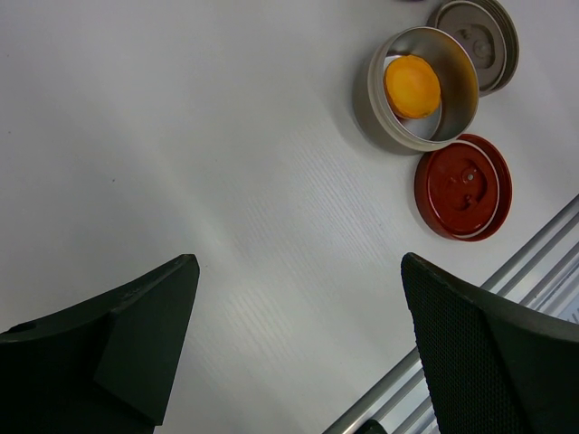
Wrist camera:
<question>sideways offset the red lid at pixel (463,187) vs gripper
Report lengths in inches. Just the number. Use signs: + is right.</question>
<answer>+7.3</answer>
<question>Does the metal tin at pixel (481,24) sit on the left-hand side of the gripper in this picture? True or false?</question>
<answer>False.</answer>
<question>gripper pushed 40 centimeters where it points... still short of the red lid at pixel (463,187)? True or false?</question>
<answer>False.</answer>
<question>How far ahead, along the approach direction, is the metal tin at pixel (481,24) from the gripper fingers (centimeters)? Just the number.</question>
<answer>35.0</answer>
